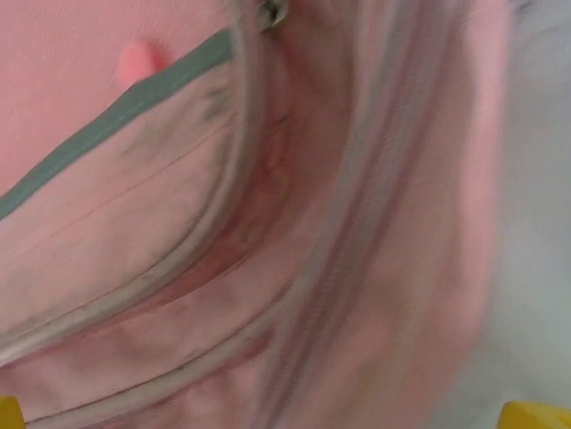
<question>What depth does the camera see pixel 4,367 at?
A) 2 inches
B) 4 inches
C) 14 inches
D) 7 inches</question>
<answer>D) 7 inches</answer>
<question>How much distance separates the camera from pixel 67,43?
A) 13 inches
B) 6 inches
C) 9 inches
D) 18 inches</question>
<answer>B) 6 inches</answer>
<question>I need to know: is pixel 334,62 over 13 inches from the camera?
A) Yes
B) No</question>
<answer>B) No</answer>
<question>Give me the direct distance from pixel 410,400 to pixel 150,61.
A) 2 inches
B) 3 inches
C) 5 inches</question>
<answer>C) 5 inches</answer>
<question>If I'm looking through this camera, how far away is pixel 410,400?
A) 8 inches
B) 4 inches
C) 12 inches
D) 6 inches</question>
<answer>D) 6 inches</answer>
